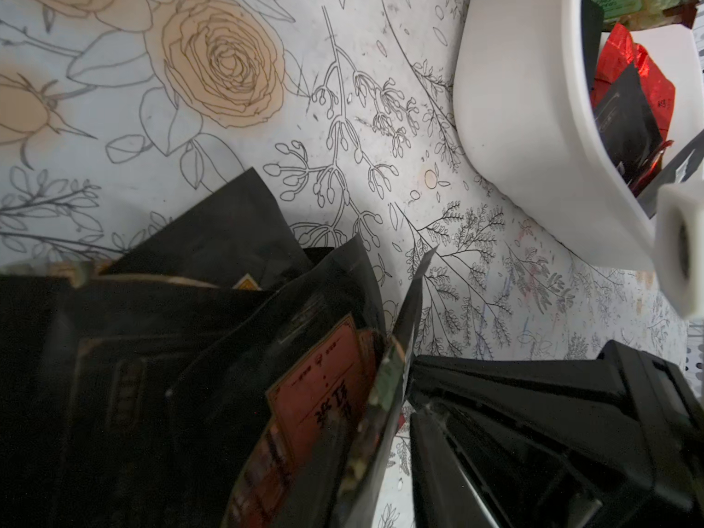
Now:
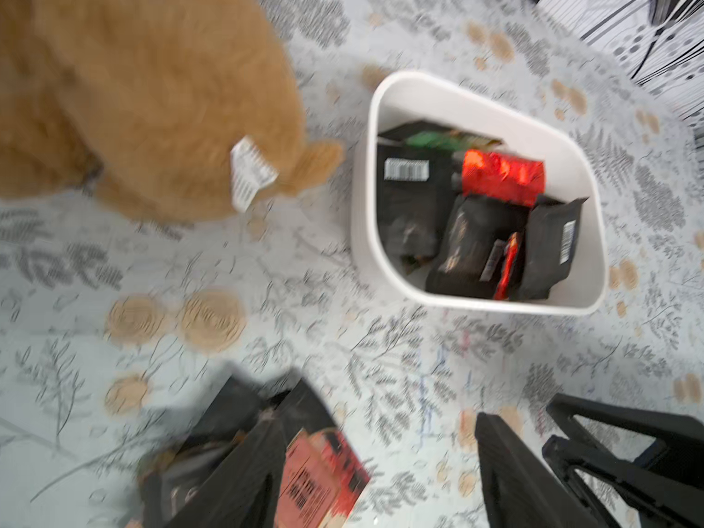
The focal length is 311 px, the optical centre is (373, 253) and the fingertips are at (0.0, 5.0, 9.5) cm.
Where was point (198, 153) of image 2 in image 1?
out of view
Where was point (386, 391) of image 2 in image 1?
[446, 308]
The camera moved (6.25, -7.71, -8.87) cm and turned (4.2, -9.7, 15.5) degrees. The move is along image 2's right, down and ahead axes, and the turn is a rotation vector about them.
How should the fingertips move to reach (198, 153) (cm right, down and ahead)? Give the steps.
Match in image 1: out of view, so can't triangulate
Depth ~ 13.0 cm
Right of the camera ~ -7.3 cm
Down from the camera ~ -3.9 cm
From the fingertips = (right, down, depth) - fingertips = (-7.3, -3.9, 13.0) - (0.0, 5.0, 9.5) = (-7.3, -8.9, 3.5) cm
Between the fingers? no
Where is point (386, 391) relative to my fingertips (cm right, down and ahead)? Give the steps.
Match in image 1: (446, 308)
Lens distortion: small
Without the rotation = (446, 308) rotated by (-4.2, 9.7, -15.5) degrees = (522, 305)
Parallax in x = 522 - 386 = 136 px
Pixels from centre = 522 - 373 = 149 px
Depth = (focal length * move right - pixels from centre * move ahead) / parallax = (311 * 6.25 - 149 * (-8.87)) / 136 = (1943.75 - (-1321.63)) / 136 = 3265.38 / 136 = 24.0 cm
Right of the camera ~ 1.1 cm
Down from the camera ~ 10.0 cm
From the fingertips = (right, down, depth) - fingertips = (1.1, 10.0, 24.0) - (0.0, 5.0, 9.5) = (1.1, 5.0, 14.5) cm
Between the fingers? no
